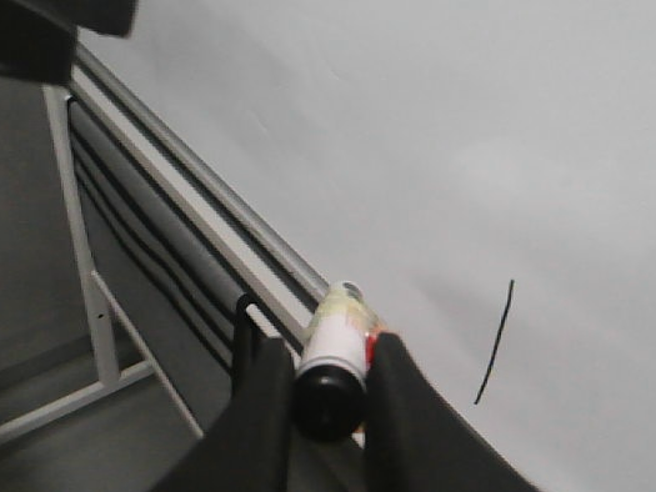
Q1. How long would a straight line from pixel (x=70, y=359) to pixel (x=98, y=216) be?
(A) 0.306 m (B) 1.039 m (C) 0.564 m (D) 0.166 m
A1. (C)

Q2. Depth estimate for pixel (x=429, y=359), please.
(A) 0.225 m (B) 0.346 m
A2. (B)

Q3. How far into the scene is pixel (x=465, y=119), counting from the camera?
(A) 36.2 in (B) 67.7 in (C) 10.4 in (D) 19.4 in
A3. (C)

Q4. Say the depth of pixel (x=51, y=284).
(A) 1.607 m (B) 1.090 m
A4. (B)

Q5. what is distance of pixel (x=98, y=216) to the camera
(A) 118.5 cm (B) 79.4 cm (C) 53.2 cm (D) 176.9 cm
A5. (B)

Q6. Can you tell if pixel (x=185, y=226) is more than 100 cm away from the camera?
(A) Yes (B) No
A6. (B)

